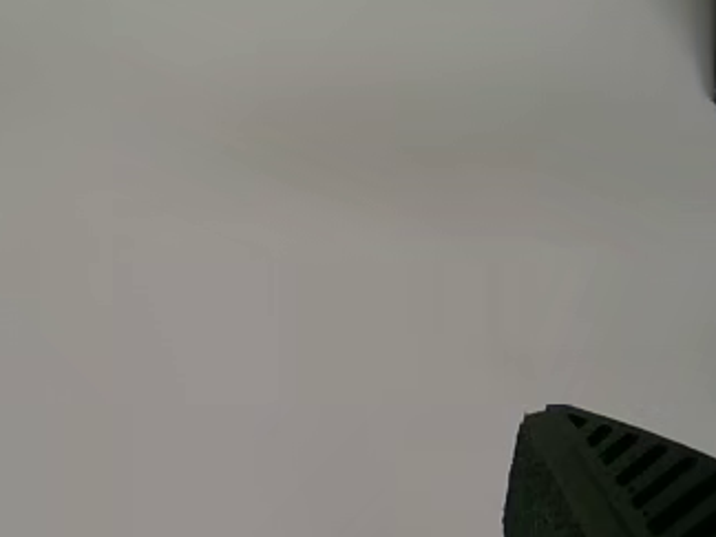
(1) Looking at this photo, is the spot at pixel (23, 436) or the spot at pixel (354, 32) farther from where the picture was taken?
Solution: the spot at pixel (354, 32)
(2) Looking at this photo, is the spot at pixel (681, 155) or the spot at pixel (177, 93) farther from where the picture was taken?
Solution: the spot at pixel (681, 155)
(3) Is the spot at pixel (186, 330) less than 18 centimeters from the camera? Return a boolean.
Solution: false
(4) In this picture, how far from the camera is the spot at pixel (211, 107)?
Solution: 37.6 centimeters
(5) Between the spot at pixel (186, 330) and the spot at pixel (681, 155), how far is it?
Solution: 26.1 centimeters
